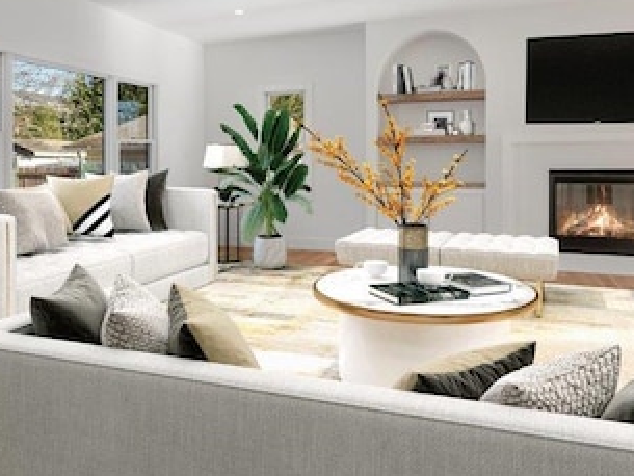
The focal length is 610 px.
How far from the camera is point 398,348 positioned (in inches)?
106

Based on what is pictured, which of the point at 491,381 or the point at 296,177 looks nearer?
the point at 491,381

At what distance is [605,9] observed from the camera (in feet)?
17.3

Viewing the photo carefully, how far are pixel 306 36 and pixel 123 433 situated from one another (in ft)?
19.2

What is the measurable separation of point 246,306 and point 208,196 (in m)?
1.09

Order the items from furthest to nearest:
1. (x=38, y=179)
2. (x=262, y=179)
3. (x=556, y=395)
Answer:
(x=262, y=179)
(x=38, y=179)
(x=556, y=395)

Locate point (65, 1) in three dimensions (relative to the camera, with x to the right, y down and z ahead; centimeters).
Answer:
(-210, -198, 486)

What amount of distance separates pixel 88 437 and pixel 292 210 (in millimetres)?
5660

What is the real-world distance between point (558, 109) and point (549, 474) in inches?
197

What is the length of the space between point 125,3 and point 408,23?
270 cm

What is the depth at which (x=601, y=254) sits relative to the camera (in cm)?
561

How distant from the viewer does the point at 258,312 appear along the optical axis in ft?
13.8

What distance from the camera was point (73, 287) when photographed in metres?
1.78

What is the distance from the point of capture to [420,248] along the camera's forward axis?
118 inches

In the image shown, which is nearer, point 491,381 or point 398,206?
point 491,381

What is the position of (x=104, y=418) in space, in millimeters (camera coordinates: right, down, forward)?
(-482, 401, 1441)

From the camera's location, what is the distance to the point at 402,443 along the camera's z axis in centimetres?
119

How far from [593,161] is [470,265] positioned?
2227 millimetres

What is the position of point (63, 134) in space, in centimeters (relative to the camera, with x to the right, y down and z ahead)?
(-217, -90, 513)

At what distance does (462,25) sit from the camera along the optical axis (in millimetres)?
5724

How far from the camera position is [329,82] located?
6.64 meters

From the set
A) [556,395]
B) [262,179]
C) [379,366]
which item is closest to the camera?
[556,395]

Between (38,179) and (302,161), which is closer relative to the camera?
(38,179)
